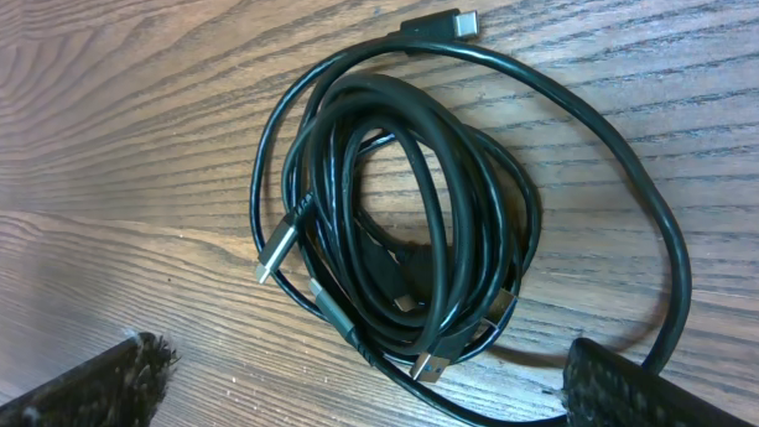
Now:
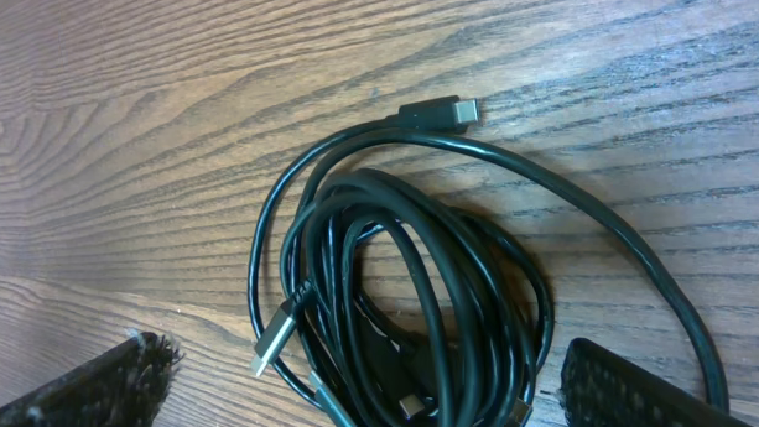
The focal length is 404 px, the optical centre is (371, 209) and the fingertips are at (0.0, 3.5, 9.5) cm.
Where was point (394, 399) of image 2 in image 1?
[390, 297]
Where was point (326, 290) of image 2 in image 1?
[326, 202]
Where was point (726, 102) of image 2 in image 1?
[713, 10]
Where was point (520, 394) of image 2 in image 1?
[505, 286]
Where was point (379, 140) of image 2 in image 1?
[382, 48]
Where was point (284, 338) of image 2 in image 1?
[286, 247]
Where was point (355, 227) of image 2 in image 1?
[357, 136]
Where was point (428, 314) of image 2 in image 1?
[428, 207]
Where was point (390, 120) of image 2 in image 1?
[392, 36]
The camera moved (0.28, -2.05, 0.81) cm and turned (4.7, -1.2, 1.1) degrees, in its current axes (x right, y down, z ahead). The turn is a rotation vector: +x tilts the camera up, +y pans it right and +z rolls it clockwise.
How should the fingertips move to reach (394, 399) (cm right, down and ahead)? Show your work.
In image 1: (390, 297)
Lens distortion: small
With the camera's turn undone = (390, 297) rotated by (-4.7, 1.2, -1.1) degrees = (401, 332)
Disparity in y = 332 − 399 = -67 px
Pixels from centre = 332 − 209 = 123 px
Depth = (focal length × move down − pixels from centre × move ahead) ÷ disparity = (404 × (-2.05) − 123 × 0.81) ÷ (-67) = (-828.2 − 99.63) ÷ (-67) = -927.83 ÷ (-67) = 13.8 cm
Right of the camera = (x − centre x) × depth ÷ focal length = (394 − 371) × 13.8 ÷ 404 = 0.8 cm
Down from the camera = (y − centre y) × depth ÷ focal length = (399 − 209) × 13.8 ÷ 404 = 6.5 cm
Offset = (right, down, depth) − fingertips = (0.8, 6.5, 13.8) − (0.0, 3.5, 9.5) = (0.8, 3.0, 4.3) cm
Between the fingers? no
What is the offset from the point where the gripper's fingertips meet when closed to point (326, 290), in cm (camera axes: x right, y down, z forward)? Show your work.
In image 1: (326, 202)
Lens distortion: small
With the camera's turn undone = (326, 202) rotated by (-4.7, 1.2, -1.1) degrees = (335, 236)
Disparity in y = 236 − 290 = -54 px
Pixels from centre = 236 − 209 = 27 px
Depth = (focal length × move down − pixels from centre × move ahead) ÷ disparity = (404 × (-2.05) − 27 × 0.81) ÷ (-54) = (-828.2 − 21.87) ÷ (-54) = -850.07 ÷ (-54) = 15.7 cm
Right of the camera = (x − centre x) × depth ÷ focal length = (326 − 371) × 15.7 ÷ 404 = -1.7 cm
Down from the camera = (y − centre y) × depth ÷ focal length = (290 − 209) × 15.7 ÷ 404 = 3.1 cm
Offset = (right, down, depth) − fingertips = (-1.7, 3.1, 15.7) − (0.0, 3.5, 9.5) = (-1.7, -0.4, 6.2) cm
Between the fingers? no
